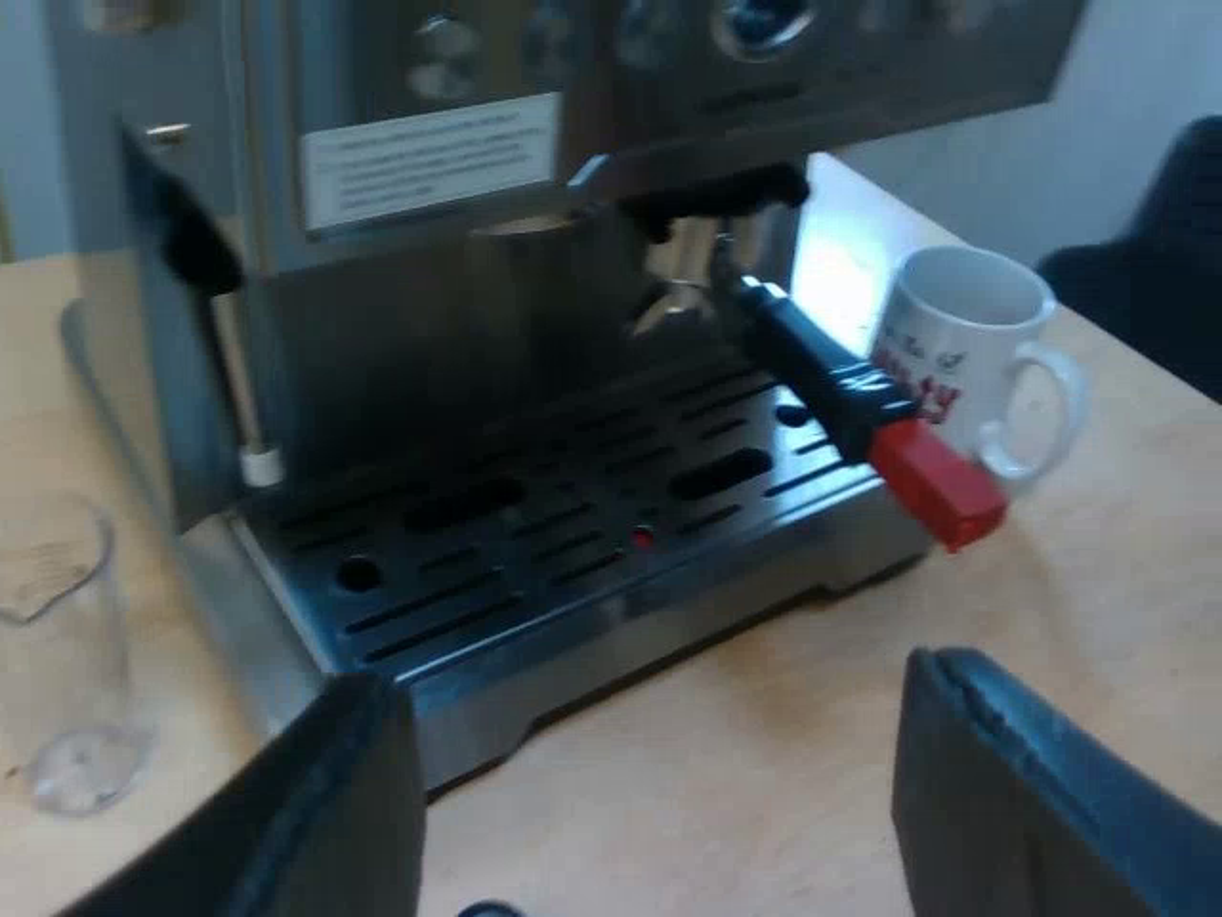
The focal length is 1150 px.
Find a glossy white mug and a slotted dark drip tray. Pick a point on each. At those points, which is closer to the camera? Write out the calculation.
Glossy white mug: at (982, 344), depth ~ 57.1 cm
Slotted dark drip tray: at (405, 572), depth ~ 45.1 cm
Depths: 45.1 < 57.1
Answer: slotted dark drip tray
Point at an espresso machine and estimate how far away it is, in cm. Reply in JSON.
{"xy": [443, 444], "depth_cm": 51.2}
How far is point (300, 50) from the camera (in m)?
0.26
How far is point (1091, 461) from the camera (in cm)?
65.1
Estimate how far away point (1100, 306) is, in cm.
109.7
